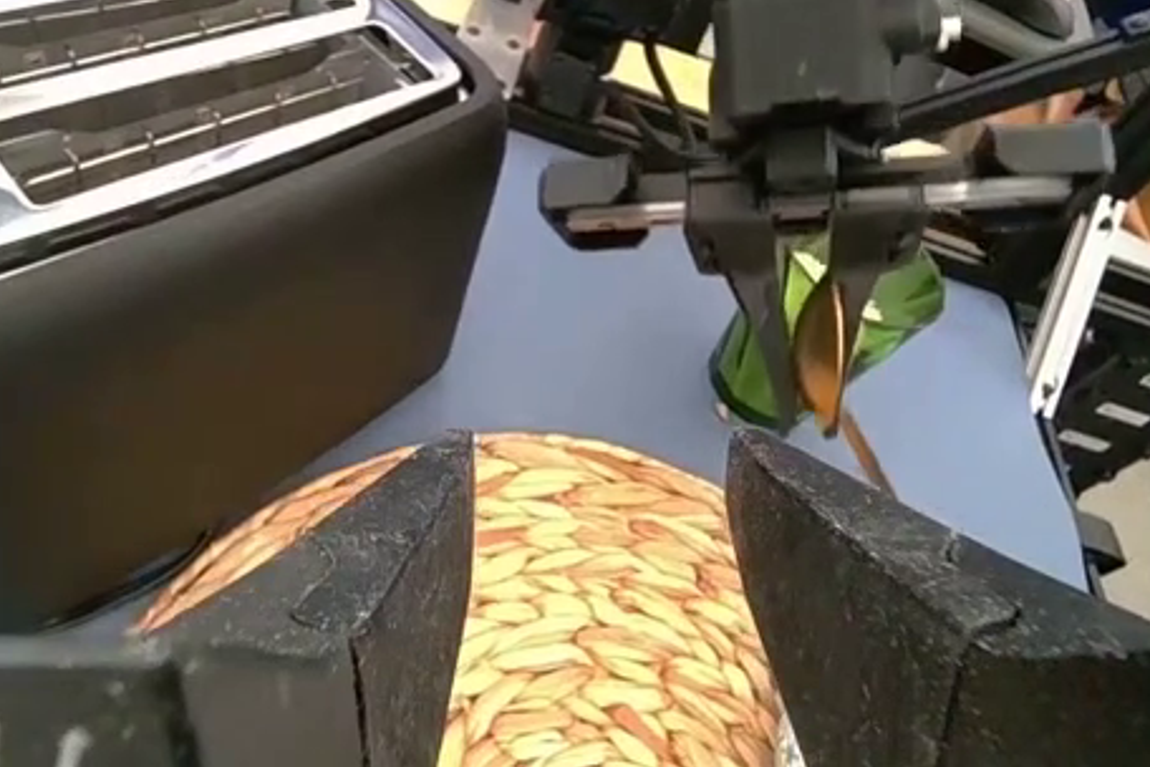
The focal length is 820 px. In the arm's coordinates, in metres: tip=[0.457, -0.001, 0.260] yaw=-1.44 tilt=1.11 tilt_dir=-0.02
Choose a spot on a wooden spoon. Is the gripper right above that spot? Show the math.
Wooden spoon: at (818, 341)
Going straight down, the gripper lands at: (482, 678)
Offset right in the picture ≈ 0.110 m
Offset up in the picture ≈ 0.120 m
Picture right, in the arm's axes = (cos(yaw), sin(yaw)) = (cos(-1.44), sin(-1.44)) = (0.130, -0.991)
Picture up, in the arm's axes = (-sin(yaw), cos(yaw)) = (0.991, 0.130)
Move = offset right * picture right + offset up * picture up = 0.110 * (0.130, -0.991) + 0.120 * (0.991, 0.130) = (0.133, -0.093) m
Target = tip + move = (0.457, -0.001) + (0.133, -0.093) = (0.590, -0.094) m
Length of the move = sqrt(0.133^2 + (-0.093)^2) = 0.162 m
Lined up (within 0.02 m)? 0.162 >= 0.02, so no
